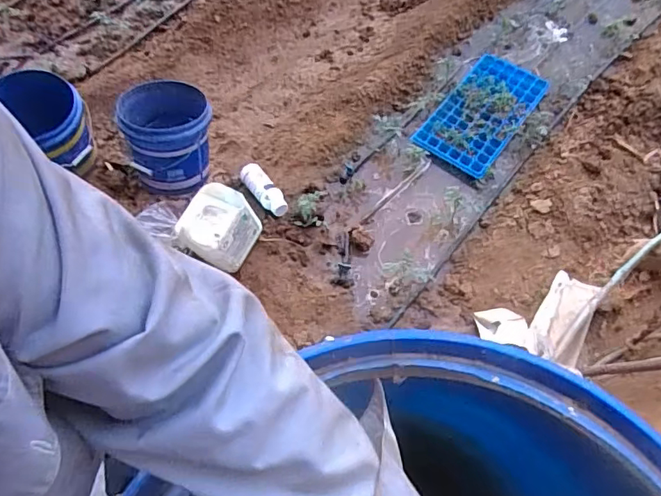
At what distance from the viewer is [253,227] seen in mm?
1463

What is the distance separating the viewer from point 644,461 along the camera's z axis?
429mm

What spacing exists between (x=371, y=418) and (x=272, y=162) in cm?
136.1

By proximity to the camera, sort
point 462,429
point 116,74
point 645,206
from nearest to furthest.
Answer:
point 462,429, point 645,206, point 116,74

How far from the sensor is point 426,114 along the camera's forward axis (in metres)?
1.789

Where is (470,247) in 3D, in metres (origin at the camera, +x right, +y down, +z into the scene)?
(0.433, -0.003, 1.580)

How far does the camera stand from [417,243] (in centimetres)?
158.4

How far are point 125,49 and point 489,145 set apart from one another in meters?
1.353

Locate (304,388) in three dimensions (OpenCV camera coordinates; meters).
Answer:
(-0.017, 0.091, 0.335)

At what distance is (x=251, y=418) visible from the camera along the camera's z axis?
11.95 inches

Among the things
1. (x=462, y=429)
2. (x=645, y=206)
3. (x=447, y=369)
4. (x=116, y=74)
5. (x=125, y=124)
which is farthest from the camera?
(x=116, y=74)

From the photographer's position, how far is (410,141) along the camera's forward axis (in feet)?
5.630

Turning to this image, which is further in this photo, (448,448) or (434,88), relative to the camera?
(434,88)

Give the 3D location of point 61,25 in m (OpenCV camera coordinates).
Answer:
(-0.994, -0.822, 1.910)

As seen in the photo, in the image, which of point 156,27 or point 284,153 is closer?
point 284,153

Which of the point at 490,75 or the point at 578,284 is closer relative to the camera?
the point at 578,284

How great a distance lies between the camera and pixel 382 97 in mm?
1797

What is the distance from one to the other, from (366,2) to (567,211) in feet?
3.842

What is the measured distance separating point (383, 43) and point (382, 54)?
0.075 m

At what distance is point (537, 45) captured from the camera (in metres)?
1.920

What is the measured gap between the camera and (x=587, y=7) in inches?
79.21

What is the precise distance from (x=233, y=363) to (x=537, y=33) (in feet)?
6.662

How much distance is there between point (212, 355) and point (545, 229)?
149.5 cm
